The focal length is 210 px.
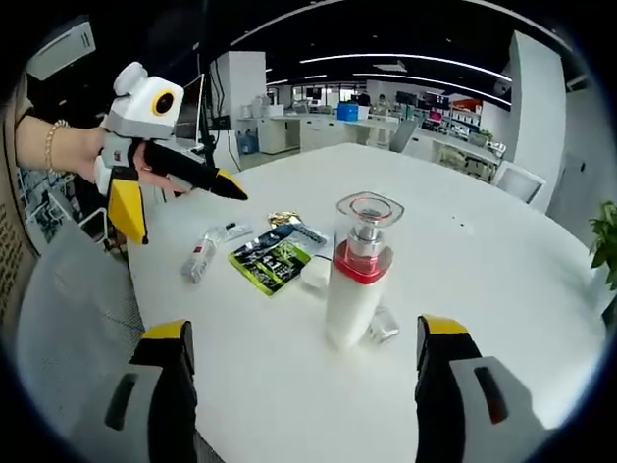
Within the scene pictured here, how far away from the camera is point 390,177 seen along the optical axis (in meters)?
0.64

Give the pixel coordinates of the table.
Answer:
(503,280)

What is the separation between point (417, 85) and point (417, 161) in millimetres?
5768

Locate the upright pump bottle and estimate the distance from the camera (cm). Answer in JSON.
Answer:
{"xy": [357, 270], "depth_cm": 13.4}

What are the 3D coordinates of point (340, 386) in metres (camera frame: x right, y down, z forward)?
(0.033, 0.157, 0.163)

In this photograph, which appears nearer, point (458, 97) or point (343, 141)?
point (343, 141)

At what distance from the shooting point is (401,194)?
20.65 inches

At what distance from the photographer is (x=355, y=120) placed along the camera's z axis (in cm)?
252.8

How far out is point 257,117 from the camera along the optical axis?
3.45 metres

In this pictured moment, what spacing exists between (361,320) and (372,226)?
0.311ft

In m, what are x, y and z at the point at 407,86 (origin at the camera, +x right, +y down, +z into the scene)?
(2.860, -4.131, 4.336)

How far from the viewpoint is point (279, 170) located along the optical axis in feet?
2.31

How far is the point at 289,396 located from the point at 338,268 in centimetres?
14.3

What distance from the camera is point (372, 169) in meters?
0.71

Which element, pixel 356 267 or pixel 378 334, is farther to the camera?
pixel 378 334

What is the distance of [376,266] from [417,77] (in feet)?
21.71

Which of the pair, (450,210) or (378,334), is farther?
(450,210)

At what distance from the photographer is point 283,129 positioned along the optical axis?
11.609 ft

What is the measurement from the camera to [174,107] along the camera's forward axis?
0.498ft
